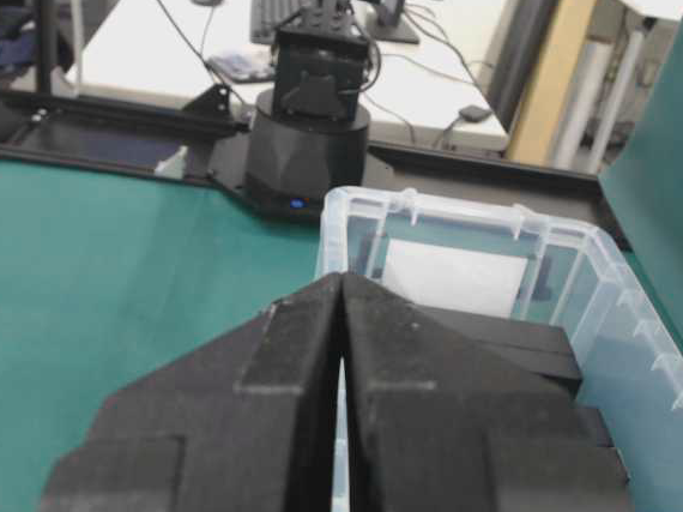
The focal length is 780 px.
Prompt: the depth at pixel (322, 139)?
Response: 22.9 in

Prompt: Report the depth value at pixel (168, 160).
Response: 27.2 in

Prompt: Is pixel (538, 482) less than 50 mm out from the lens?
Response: no

